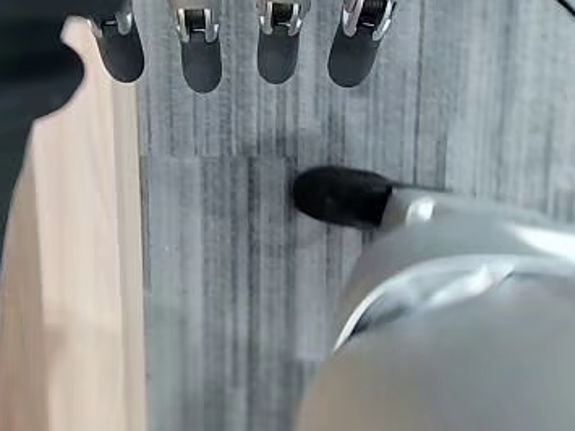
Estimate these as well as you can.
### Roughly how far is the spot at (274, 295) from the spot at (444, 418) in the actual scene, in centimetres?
46.6 centimetres.

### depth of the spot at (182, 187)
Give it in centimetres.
63.7 centimetres.

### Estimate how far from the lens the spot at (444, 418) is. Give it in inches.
7.4 inches.

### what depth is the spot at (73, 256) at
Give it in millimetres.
599 millimetres.

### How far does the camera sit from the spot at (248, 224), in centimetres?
63.7 centimetres.

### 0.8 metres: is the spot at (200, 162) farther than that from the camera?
No.

